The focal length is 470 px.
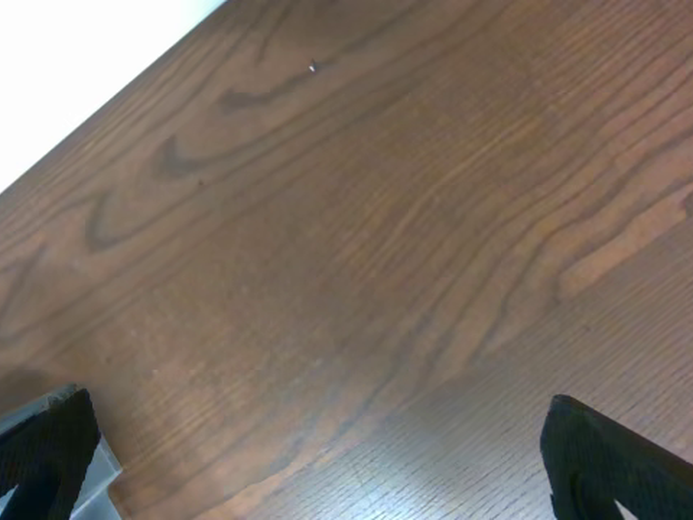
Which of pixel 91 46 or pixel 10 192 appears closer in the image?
pixel 91 46

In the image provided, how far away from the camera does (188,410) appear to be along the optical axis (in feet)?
1.235

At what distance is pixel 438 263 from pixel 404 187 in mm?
63

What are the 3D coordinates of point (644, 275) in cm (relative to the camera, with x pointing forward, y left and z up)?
(34.1, -20.7, -1.1)

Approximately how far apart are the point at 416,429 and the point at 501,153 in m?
0.215

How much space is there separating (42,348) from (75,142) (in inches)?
7.34

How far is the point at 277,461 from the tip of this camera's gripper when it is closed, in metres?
0.302

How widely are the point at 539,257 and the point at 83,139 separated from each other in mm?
391

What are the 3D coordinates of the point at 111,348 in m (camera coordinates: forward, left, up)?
(0.387, 0.201, -0.076)

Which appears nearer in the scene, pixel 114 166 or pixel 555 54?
pixel 555 54

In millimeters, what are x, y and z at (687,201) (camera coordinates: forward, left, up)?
(339, -235, 40)

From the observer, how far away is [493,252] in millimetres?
353

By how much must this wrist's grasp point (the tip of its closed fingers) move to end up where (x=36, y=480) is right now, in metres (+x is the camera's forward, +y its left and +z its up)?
(-0.018, 0.046, -0.004)

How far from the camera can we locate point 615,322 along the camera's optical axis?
34.2 cm

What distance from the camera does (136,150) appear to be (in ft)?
1.284

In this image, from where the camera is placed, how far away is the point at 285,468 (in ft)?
1.198

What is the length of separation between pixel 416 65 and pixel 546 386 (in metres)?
0.257

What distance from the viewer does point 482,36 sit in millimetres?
360

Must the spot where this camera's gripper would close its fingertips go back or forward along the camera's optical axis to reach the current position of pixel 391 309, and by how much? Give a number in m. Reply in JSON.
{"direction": "forward", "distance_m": 0.265}

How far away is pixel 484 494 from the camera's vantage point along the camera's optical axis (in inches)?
13.67

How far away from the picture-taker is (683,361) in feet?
1.101

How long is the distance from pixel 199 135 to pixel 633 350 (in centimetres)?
36.6

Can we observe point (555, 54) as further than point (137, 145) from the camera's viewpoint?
No

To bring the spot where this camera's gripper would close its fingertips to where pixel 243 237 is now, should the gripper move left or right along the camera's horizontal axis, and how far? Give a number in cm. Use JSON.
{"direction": "left", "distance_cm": 7.7}

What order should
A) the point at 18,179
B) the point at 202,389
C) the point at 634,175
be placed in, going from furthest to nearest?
the point at 18,179, the point at 202,389, the point at 634,175

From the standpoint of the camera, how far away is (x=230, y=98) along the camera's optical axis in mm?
382

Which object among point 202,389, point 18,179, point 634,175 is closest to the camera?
point 634,175
